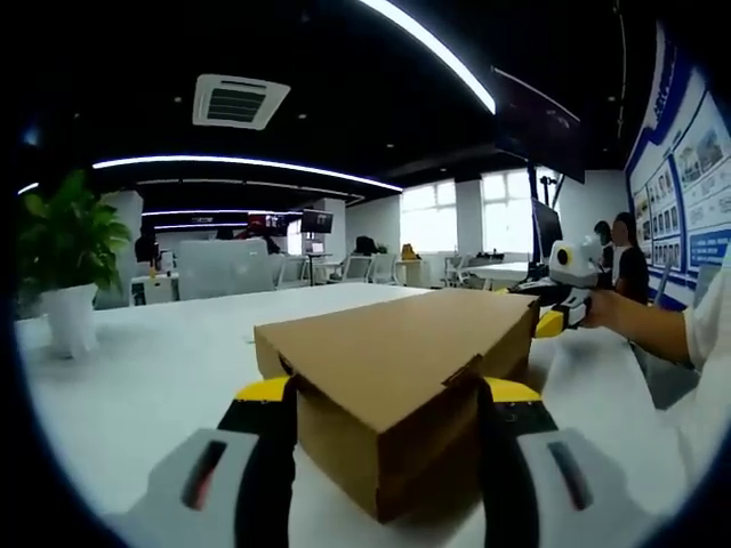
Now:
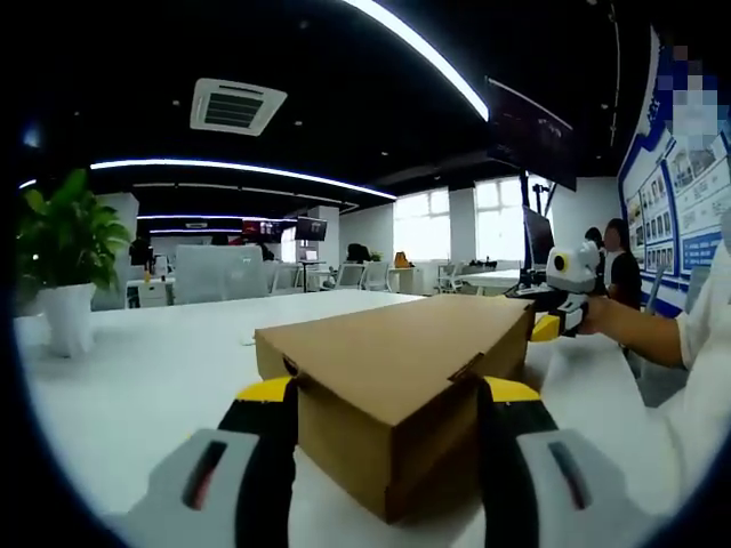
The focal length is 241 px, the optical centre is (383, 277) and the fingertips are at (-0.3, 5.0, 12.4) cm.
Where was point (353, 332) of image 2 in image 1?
[353, 329]
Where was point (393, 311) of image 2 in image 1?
[394, 306]
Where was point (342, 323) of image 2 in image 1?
[341, 320]
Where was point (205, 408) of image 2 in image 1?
[207, 406]
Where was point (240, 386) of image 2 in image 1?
[240, 385]
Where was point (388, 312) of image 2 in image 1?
[390, 307]
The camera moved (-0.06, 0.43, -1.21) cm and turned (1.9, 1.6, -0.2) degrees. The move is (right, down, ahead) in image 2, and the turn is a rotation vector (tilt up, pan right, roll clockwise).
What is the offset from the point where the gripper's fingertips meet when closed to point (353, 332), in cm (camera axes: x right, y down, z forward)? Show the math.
Same point in image 1: (353, 329)
Lens distortion: too large to triangulate
Depth by eye ≈ 16.8 cm
Right of the camera ≈ -2.1 cm
Down from the camera ≈ 4.0 cm
From the fingertips = (right, down, depth) − fingertips = (-2.1, 4.0, 16.8) − (-0.3, 5.0, 12.4) = (-1.8, -1.0, 4.4) cm
Between the fingers? no
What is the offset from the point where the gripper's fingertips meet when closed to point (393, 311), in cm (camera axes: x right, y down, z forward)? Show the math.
Same point in image 1: (394, 306)
Lens distortion: small
With the camera's turn undone = (394, 306) rotated by (-1.9, -1.6, 0.2) degrees = (387, 314)
Shift in x = 387 − 393 = -6 px, too small to triangulate
Depth by eye ≈ 23.2 cm
Right of the camera = (x − centre x) × depth ÷ focal length = (393 − 383) × 23.2 ÷ 241 = 1.0 cm
Down from the camera = (y − centre y) × depth ÷ focal length = (311 − 277) × 23.2 ÷ 241 = 3.3 cm
From the fingertips = (right, down, depth) − fingertips = (1.0, 3.3, 23.2) − (-0.3, 5.0, 12.4) = (1.3, -1.7, 10.8) cm
Between the fingers? no
